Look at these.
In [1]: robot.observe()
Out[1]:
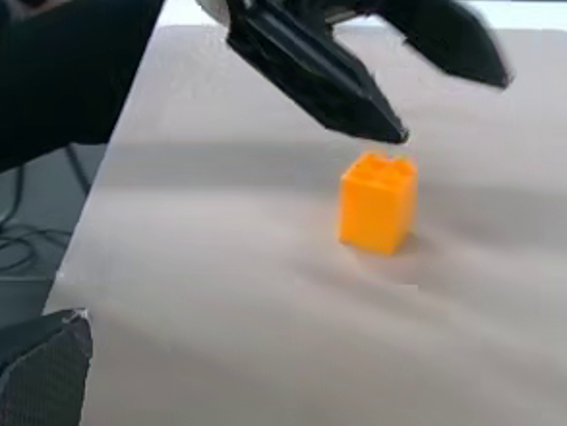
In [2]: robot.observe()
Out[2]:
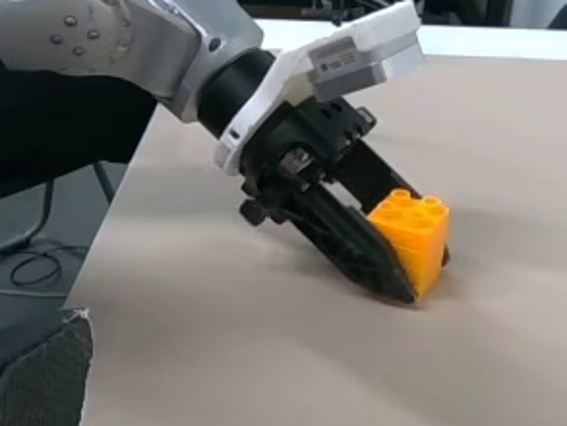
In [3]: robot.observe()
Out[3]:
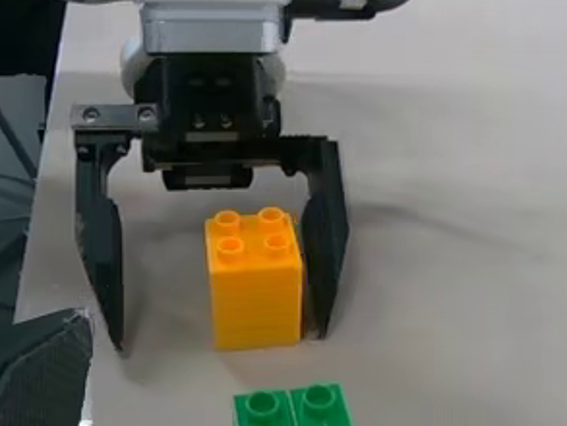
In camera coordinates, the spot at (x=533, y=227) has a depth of 329 millimetres.
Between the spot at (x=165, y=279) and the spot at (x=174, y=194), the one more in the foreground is the spot at (x=165, y=279).
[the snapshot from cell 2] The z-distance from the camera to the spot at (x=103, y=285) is 350 millimetres.
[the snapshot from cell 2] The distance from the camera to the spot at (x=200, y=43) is 359 millimetres.
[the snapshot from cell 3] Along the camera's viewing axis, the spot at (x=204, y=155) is 293 millimetres out.
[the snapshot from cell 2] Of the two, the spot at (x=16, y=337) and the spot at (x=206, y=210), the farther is the spot at (x=206, y=210).
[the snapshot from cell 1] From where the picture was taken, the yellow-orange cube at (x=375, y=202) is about 358 millimetres away.
